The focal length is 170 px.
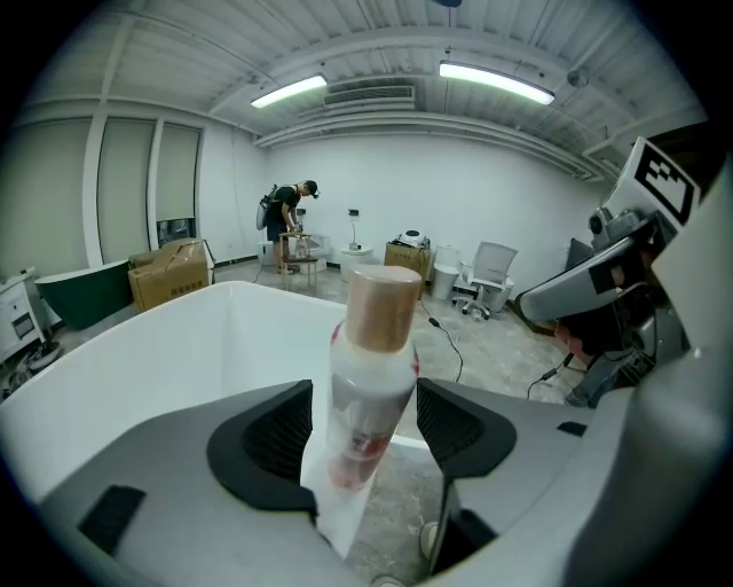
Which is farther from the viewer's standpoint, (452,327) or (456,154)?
(456,154)

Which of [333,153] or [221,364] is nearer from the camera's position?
[221,364]

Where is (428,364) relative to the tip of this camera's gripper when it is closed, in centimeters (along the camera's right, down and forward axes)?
(44.7, 45.4, 107.6)

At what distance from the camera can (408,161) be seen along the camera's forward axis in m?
2.336

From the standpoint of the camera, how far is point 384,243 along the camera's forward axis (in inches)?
115.77

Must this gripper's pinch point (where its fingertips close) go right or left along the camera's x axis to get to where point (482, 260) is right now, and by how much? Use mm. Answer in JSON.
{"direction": "right", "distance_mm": 1307}

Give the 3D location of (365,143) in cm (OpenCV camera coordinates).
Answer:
(-1.8, -258.2, 240.4)

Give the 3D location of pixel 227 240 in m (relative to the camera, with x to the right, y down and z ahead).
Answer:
(-2.711, -1.069, 2.752)

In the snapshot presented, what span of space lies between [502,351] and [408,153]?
3.033m

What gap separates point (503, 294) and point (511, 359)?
1126 mm

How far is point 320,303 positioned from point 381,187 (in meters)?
2.805

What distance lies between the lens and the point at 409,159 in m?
2.324

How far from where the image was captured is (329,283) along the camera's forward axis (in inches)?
96.59

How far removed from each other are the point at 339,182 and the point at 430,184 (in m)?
1.563

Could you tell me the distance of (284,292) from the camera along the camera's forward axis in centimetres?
55.9

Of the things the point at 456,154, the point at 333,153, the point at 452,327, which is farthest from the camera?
the point at 333,153

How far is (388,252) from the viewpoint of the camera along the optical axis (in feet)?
7.093

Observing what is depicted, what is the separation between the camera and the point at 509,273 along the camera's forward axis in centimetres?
243.9

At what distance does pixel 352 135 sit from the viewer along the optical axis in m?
2.405

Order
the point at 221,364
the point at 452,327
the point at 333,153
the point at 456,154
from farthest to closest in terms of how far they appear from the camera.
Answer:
the point at 333,153 → the point at 456,154 → the point at 452,327 → the point at 221,364

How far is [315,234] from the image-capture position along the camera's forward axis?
2.948 metres

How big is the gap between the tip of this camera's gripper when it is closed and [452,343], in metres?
1.587

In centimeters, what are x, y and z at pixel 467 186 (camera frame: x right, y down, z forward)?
(156.6, -169.4, 221.3)

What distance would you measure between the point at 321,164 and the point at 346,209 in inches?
40.91

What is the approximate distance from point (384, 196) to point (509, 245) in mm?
2224

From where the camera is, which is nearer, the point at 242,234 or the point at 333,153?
the point at 333,153

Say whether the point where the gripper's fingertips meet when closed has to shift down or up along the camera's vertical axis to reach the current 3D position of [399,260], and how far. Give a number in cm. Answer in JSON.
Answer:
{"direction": "up", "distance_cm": 48.9}
